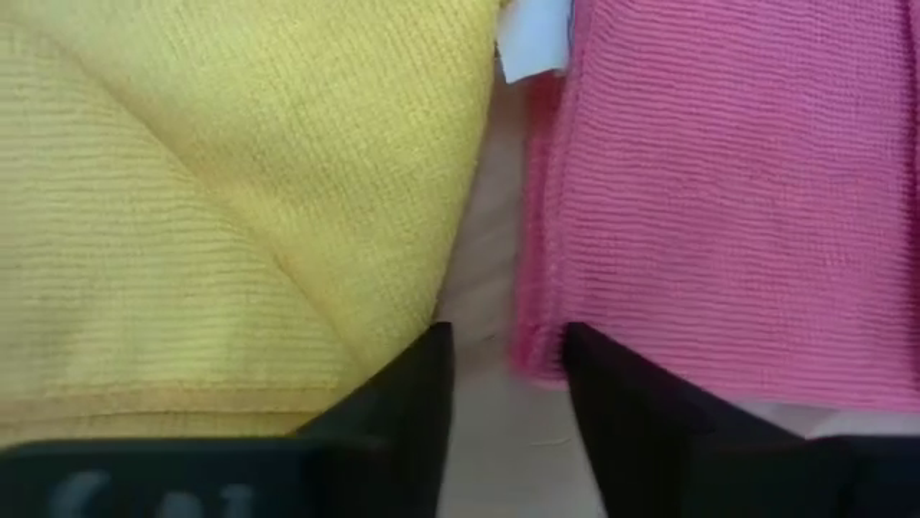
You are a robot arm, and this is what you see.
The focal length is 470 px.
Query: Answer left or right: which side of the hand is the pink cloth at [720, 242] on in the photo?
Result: right
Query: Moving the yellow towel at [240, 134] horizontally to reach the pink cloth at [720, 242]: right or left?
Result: right
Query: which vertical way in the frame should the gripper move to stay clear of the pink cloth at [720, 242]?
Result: down
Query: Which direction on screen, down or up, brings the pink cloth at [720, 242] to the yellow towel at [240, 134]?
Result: up
